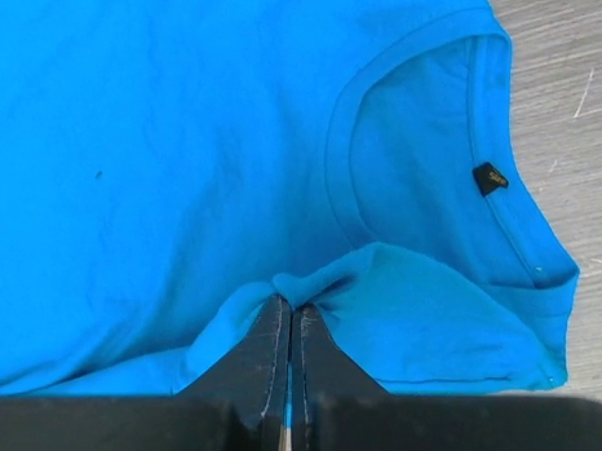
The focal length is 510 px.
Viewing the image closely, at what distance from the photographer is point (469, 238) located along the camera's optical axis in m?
0.29

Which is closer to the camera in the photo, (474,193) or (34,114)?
(474,193)

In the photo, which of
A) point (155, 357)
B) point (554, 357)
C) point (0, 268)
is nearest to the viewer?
point (554, 357)

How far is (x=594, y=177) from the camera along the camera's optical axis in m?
0.28

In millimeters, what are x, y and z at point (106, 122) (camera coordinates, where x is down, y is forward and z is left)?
(-66, 326, 124)

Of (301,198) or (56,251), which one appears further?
(56,251)

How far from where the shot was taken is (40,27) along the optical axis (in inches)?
13.00

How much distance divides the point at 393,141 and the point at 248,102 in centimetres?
9.0

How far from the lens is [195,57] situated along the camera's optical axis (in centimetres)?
31.5

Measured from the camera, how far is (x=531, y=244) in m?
0.29

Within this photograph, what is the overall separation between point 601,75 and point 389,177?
129 mm

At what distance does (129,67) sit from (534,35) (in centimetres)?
24.1

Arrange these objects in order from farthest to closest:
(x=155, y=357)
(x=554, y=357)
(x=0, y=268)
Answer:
1. (x=0, y=268)
2. (x=155, y=357)
3. (x=554, y=357)

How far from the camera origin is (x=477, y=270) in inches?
11.52

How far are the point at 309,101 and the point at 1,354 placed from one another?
0.892ft

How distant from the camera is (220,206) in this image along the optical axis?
316mm

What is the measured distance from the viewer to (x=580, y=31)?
0.933 ft

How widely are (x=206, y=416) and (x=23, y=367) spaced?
368mm

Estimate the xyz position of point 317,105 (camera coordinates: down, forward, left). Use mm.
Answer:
(-71, 304, -10)

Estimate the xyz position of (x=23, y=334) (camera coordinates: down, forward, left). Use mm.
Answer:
(75, 342, 191)

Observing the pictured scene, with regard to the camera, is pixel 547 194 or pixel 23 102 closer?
pixel 547 194

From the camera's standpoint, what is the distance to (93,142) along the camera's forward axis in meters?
0.33

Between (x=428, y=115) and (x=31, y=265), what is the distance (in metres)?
0.27
